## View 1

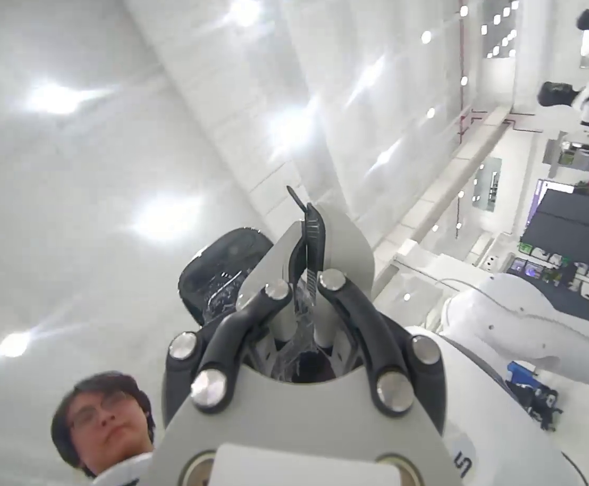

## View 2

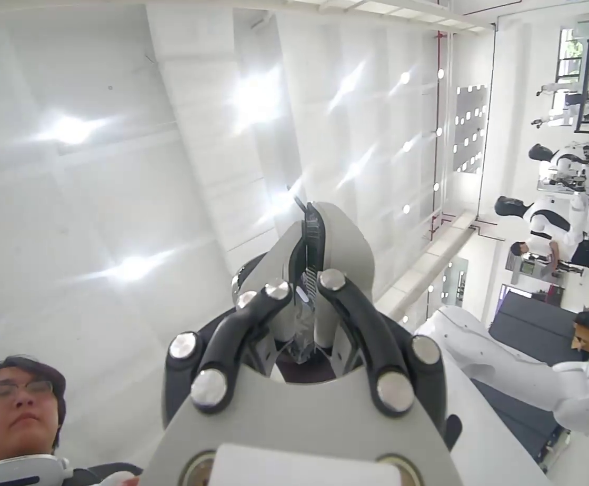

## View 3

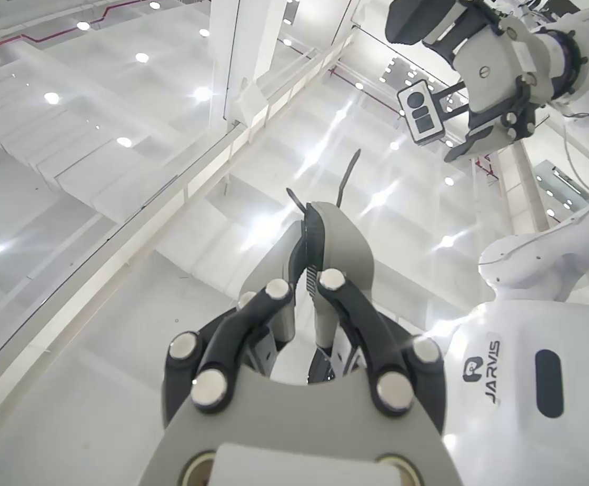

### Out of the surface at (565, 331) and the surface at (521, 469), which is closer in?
The surface at (521, 469).

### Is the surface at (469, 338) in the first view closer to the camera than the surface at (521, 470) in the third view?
No.

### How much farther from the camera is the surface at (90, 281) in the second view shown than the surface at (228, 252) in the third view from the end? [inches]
145.4 in.

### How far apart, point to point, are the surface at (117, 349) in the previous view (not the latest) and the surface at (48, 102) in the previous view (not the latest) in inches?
163.7 in.

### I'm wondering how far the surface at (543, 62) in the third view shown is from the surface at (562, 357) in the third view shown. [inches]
12.0 in.

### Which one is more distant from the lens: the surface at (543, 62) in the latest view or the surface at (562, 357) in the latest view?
The surface at (562, 357) in the latest view.

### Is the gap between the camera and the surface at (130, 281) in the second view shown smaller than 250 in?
Yes.

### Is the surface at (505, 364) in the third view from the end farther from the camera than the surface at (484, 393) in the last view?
Yes.

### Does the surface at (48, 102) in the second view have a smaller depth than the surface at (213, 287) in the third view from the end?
No.

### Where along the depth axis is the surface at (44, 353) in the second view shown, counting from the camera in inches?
152.7 in.

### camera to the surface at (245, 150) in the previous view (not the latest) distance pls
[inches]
183.2 in.

